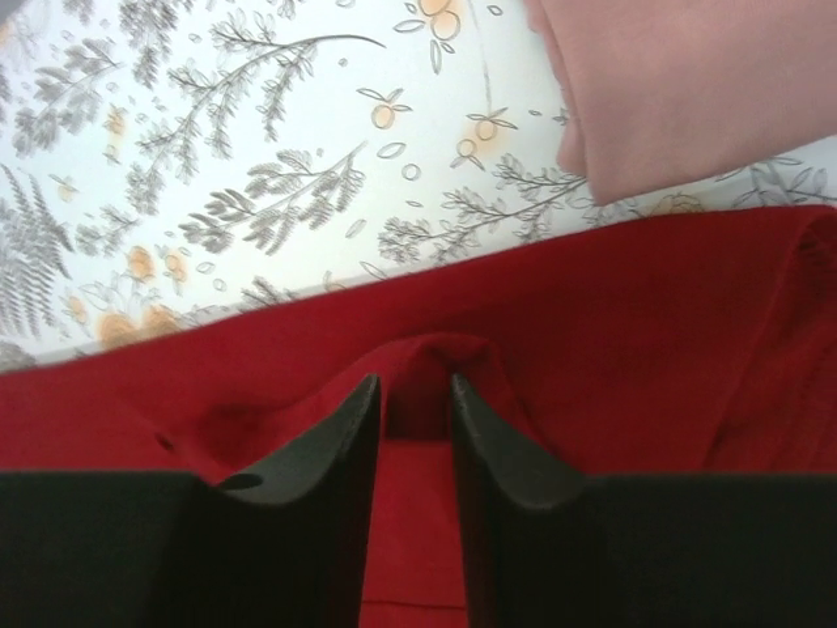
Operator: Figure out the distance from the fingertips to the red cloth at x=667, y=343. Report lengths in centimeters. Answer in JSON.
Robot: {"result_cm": 7.8}
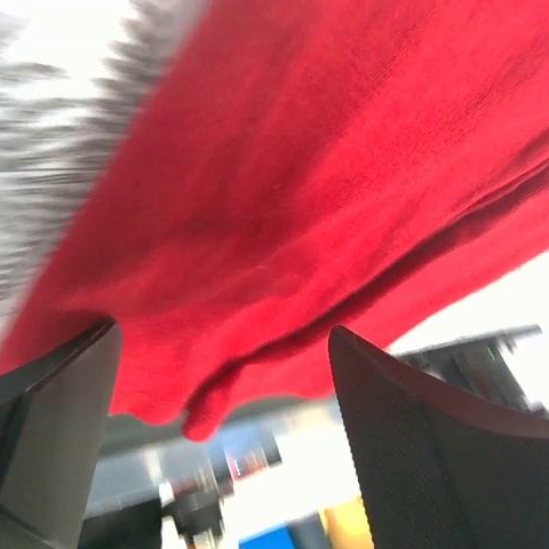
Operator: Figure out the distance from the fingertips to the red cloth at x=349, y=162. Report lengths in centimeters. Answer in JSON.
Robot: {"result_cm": 6.8}
